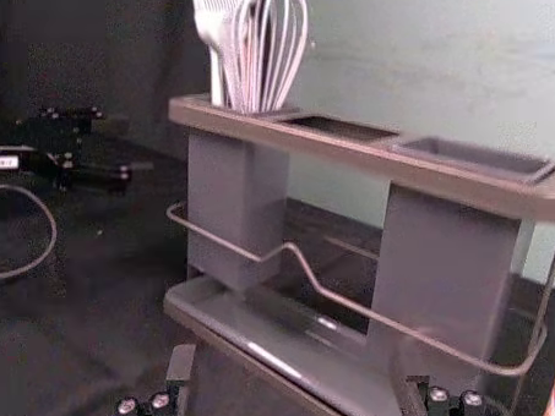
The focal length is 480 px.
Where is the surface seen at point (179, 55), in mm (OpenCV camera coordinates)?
(-183, -285, 879)

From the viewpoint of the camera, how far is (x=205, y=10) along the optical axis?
288 millimetres

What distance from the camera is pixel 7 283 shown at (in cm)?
37.6

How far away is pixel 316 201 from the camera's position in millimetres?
997

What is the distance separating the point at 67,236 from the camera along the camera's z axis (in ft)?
1.49

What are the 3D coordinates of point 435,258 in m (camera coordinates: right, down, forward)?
(0.073, 0.023, 0.228)

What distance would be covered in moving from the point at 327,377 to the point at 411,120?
61.1 centimetres

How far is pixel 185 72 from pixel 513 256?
0.79m

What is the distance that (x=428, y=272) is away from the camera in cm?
23.2

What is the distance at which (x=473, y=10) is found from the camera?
2.326 feet

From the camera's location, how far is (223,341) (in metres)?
0.33

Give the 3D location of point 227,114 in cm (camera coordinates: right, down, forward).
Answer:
(-3.0, -5.6, 28.5)

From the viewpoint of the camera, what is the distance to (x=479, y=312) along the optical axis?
0.22m

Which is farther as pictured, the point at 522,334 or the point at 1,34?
the point at 1,34

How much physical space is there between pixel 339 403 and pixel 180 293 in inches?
5.62

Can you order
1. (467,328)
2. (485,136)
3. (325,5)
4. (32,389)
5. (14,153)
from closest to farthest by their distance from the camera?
(467,328) < (32,389) < (14,153) < (485,136) < (325,5)

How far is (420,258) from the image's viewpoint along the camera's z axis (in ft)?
0.76

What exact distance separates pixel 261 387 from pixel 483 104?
60.8cm

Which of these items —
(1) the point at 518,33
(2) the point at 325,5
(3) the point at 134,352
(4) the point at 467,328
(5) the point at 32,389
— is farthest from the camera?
(2) the point at 325,5

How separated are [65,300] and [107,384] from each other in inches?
3.82

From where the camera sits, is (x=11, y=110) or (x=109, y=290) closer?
(x=109, y=290)

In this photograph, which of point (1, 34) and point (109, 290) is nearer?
point (109, 290)

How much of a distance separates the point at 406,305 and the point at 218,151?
145 mm
